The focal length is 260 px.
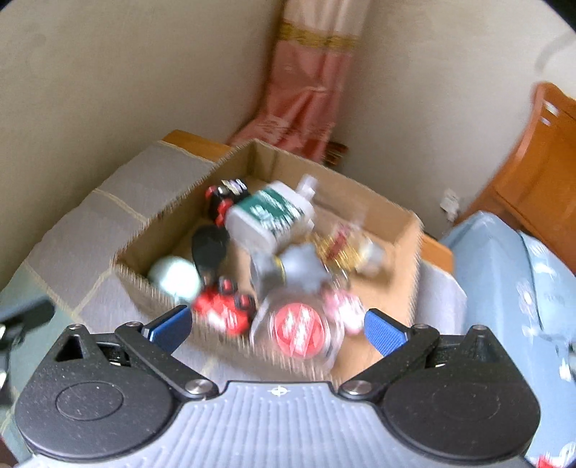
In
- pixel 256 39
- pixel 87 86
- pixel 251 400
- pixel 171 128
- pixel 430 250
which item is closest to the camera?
pixel 251 400

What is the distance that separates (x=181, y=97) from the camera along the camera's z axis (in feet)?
1.560

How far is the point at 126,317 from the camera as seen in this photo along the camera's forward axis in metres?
0.235

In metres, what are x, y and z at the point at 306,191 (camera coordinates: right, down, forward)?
(0.032, -0.065, 0.310)

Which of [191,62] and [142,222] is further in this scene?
[191,62]

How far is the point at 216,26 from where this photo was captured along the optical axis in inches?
16.36

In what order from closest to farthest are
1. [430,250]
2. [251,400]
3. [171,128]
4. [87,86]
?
[251,400] < [87,86] < [430,250] < [171,128]

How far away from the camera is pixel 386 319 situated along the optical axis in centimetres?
10.9

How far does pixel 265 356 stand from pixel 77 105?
400mm

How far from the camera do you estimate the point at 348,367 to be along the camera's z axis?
23.9cm

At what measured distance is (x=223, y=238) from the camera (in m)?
0.268

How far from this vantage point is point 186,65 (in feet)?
1.397

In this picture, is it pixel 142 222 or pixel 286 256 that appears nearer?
pixel 286 256

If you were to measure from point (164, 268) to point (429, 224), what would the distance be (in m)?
1.253

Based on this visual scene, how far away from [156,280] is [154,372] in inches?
7.21

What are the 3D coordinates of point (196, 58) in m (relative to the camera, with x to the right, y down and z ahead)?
(-0.170, -0.390, 0.434)

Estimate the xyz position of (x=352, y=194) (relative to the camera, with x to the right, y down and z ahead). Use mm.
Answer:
(95, -67, 332)

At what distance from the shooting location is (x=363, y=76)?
2.759ft

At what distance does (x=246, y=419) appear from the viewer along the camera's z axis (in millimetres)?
47

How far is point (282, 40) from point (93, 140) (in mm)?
580

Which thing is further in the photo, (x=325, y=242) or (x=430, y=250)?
(x=430, y=250)

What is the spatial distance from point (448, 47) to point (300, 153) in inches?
28.04

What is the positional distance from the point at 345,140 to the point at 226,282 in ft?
3.341
